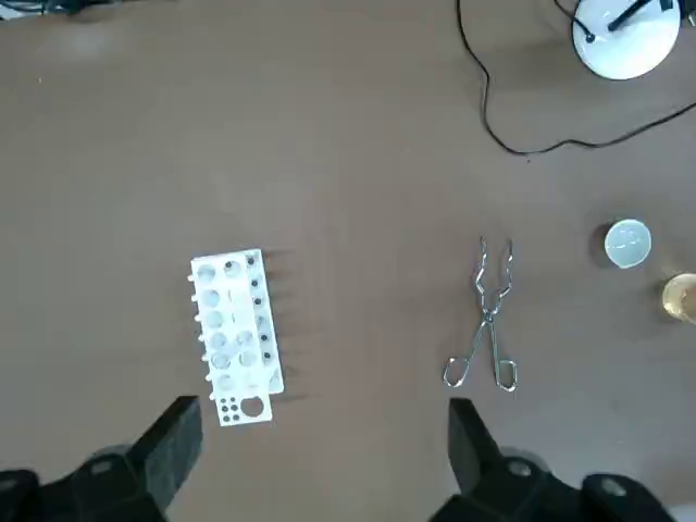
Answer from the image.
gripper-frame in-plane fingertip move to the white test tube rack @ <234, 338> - left 6in / down 4in
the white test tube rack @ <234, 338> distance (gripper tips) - 16in
